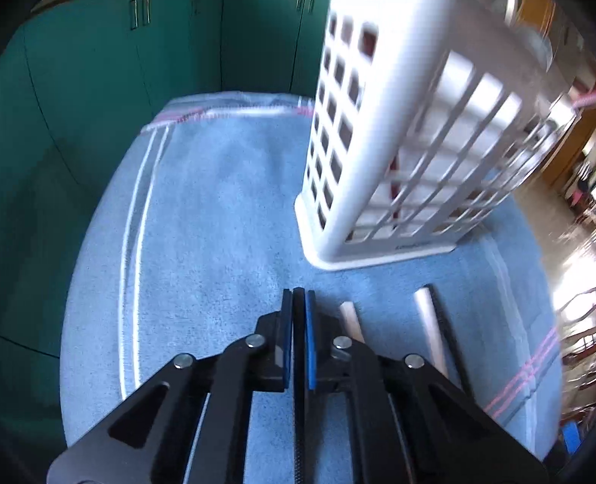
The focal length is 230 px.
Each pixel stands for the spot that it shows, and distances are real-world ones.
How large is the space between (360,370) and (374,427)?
2.2 centimetres

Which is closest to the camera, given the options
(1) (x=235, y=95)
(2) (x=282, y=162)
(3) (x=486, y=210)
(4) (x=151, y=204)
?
(3) (x=486, y=210)

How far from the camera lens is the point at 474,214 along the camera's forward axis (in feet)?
0.417

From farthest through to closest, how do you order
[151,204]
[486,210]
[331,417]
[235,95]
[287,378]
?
1. [235,95]
2. [151,204]
3. [486,210]
4. [331,417]
5. [287,378]

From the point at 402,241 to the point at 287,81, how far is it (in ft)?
4.417

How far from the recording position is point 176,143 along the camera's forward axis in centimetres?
18.5

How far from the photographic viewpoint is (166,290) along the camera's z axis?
0.401 feet

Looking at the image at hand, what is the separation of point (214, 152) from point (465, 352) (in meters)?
0.259

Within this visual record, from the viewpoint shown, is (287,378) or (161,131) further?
(161,131)

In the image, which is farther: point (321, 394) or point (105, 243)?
point (105, 243)

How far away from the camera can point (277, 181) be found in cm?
17.6

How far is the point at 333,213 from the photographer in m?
0.105

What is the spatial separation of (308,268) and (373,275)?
0.146ft

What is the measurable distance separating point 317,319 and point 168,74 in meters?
0.892

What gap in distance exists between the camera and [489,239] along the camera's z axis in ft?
0.604

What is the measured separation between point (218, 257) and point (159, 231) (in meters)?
0.049

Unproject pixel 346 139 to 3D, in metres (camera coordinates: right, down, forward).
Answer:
(0.018, -0.037, 0.078)

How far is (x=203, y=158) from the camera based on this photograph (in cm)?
17.8

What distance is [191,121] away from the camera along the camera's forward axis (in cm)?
20.4

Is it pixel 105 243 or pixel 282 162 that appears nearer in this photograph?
pixel 105 243

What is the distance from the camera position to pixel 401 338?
12.8cm

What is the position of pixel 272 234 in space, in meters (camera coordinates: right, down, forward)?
(-0.016, -0.005, 0.153)

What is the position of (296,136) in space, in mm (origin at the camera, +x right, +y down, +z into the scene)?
(-1, -100, 204)
